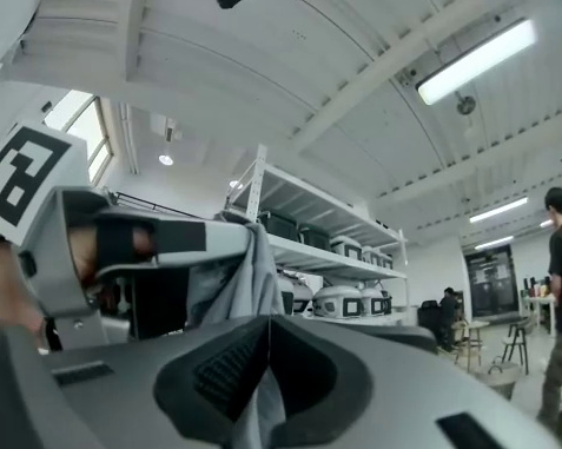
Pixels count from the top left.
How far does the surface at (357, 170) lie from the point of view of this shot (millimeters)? ~2459 millimeters
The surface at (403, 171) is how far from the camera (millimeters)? ~2336 millimeters
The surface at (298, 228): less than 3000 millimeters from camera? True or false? true
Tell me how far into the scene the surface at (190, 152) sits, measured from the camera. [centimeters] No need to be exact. ~485 centimeters
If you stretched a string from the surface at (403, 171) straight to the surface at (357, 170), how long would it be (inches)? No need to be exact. ~28 inches
